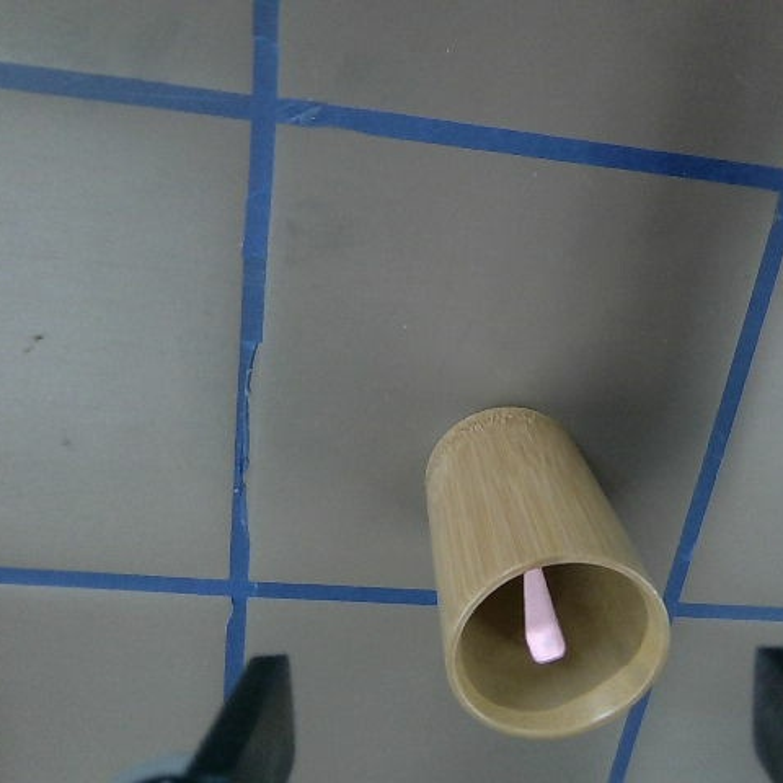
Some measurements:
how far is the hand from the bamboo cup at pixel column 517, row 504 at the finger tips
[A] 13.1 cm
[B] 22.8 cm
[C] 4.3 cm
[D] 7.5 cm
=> A
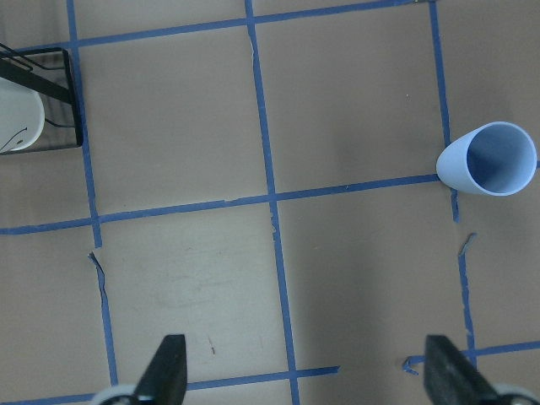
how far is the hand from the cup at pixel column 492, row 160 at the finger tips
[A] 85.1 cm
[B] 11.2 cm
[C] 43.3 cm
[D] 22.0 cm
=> C
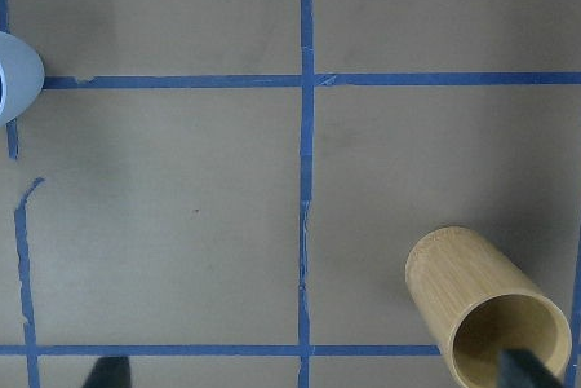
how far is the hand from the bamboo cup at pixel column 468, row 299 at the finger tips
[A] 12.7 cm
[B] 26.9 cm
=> B
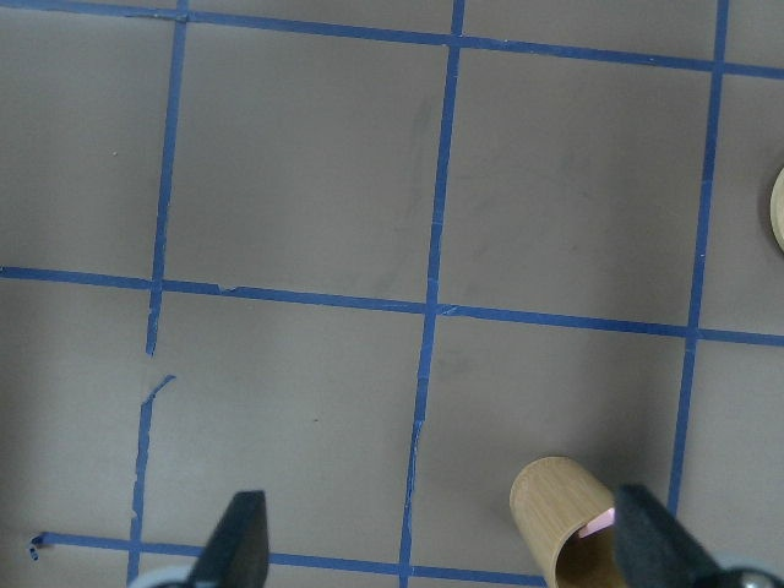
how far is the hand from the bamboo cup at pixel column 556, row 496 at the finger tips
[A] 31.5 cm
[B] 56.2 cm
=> A
